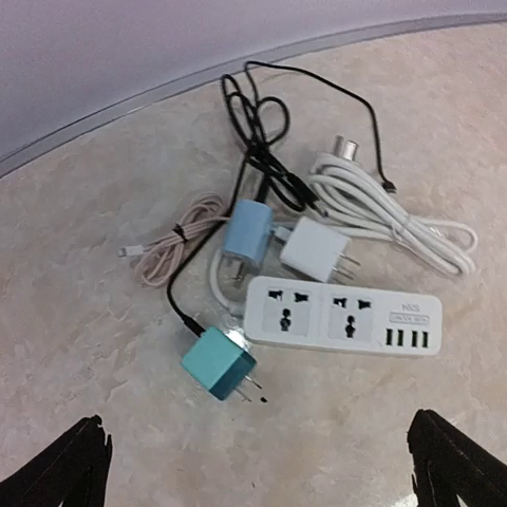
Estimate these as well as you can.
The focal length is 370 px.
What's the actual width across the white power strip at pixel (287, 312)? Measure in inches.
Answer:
Close to 2 inches.
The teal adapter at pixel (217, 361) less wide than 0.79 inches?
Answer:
no
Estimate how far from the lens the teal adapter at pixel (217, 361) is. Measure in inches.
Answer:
Maybe 10 inches.
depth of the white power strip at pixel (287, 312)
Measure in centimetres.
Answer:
27 centimetres or so.
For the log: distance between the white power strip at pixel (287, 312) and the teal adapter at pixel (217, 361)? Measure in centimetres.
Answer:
Somewhere around 6 centimetres.
